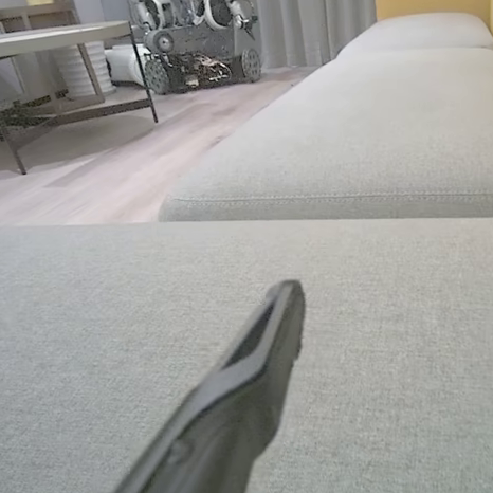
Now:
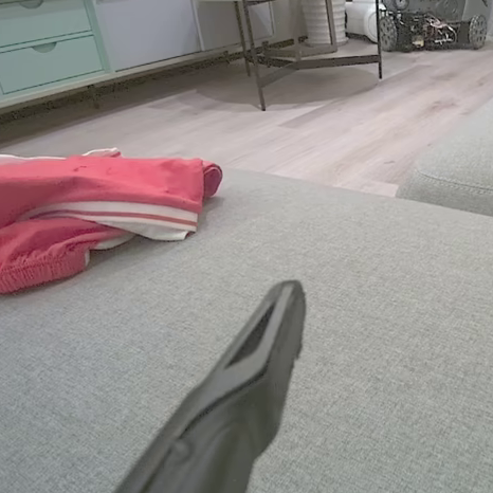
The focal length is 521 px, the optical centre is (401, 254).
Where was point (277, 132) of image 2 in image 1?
[44, 194]
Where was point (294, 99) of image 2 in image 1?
[59, 157]
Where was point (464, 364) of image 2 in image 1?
[176, 334]
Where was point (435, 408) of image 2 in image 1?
[145, 372]
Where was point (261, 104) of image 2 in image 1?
[20, 167]
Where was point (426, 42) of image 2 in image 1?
[201, 81]
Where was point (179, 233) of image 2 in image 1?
out of view
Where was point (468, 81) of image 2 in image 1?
[248, 113]
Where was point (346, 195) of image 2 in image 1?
[85, 228]
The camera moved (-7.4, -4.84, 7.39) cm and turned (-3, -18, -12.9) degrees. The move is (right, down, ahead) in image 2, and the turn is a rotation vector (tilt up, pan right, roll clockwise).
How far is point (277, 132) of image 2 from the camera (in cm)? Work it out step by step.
In image 1: (44, 194)
Lens distortion: too large to triangulate
Estimated depth ≈ 188.0 cm
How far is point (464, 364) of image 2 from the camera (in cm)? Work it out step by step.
In image 1: (176, 334)
Lens distortion: small
With the camera's turn undone = (176, 334) rotated by (3, 18, 12.9) degrees = (344, 271)
Disparity in x = 344 − 464 = -120 px
Pixels from centre = 344 − 401 = -57 px
Depth = (focal length × move right − pixels from centre × move ahead) ÷ disparity = (521 × (-7.4) − (-57) × 7.39) ÷ (-120) = (-3855.4 − (-421.23)) ÷ (-120) = -3434.17 ÷ (-120) = 28.6 cm
